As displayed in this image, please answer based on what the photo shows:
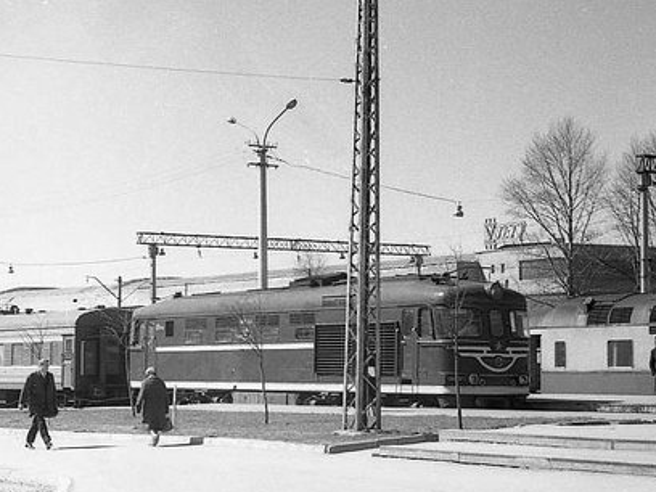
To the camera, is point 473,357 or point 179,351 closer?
point 473,357

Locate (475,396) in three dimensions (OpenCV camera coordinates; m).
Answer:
(3.58, 3.66, 29.98)

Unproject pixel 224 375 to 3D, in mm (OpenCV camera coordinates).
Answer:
(-2934, 3662, 34631)

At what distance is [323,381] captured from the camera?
3146 centimetres

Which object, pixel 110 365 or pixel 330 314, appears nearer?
pixel 330 314

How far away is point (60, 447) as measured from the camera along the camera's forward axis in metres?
22.1

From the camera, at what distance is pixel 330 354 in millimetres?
31382

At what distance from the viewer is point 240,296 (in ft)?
113

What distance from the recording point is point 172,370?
3640 cm

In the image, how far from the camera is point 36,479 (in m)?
16.9

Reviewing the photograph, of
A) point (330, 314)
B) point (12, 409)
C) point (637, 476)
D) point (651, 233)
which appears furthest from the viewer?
point (651, 233)

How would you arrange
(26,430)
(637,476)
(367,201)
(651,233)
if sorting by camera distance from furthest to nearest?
(651,233) → (26,430) → (367,201) → (637,476)

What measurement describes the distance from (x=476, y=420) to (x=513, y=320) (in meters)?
7.19

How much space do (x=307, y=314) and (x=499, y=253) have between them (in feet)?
154

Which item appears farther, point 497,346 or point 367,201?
point 497,346

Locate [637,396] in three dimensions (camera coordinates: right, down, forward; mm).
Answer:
(8479, 4122, 33844)

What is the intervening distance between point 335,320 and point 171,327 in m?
7.38

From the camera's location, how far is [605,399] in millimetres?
33347

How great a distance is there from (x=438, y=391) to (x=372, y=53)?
416 inches

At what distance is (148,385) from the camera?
22.5 m

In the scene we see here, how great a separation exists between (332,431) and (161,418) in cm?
311

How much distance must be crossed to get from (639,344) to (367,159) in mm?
15445

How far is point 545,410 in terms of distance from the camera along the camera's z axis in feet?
95.0
